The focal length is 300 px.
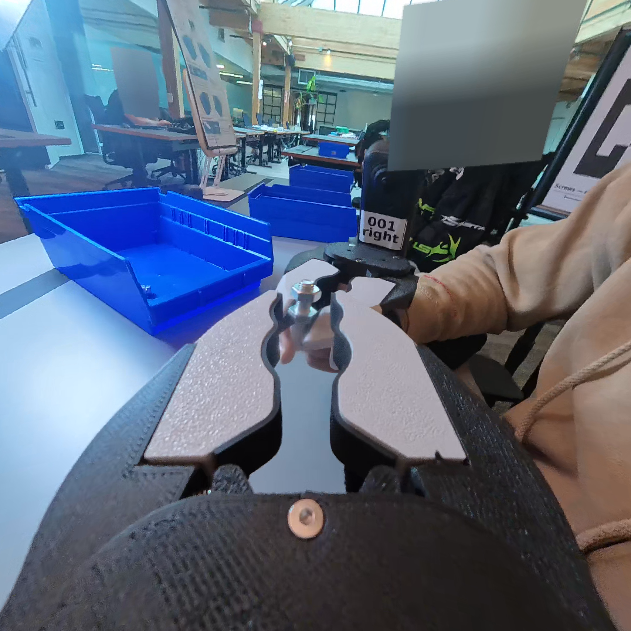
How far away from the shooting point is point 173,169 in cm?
438.9

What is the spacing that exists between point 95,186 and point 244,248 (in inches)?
175.96

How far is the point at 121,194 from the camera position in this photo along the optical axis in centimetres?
50.3

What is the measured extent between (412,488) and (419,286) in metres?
0.305

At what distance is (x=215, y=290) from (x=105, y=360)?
0.470ft

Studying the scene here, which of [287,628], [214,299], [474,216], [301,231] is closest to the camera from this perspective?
[287,628]

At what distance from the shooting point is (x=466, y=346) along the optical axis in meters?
0.397

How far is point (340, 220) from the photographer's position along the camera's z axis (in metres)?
0.768

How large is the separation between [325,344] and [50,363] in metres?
0.308

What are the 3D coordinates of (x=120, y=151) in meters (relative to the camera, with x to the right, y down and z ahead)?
(-2.055, -1.736, 3.077)

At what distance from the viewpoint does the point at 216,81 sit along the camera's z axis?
1063 millimetres

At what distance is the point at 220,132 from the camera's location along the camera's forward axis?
1058 millimetres

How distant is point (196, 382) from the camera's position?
0.080 meters

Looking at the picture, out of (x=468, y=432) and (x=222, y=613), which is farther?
(x=468, y=432)

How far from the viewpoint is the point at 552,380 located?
0.281 metres

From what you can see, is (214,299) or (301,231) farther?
(301,231)

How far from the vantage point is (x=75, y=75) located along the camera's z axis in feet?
14.911

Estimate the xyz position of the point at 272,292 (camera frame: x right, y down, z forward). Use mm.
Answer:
(-18, -10, 122)

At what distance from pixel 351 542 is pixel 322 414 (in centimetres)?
24.7

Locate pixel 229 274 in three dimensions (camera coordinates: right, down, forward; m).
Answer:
(-0.115, -0.055, 0.395)

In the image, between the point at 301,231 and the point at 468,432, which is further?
the point at 301,231

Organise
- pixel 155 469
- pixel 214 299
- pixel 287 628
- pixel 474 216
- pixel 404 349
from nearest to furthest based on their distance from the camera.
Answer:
pixel 287 628 → pixel 155 469 → pixel 404 349 → pixel 214 299 → pixel 474 216

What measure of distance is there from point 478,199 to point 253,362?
96.4 centimetres
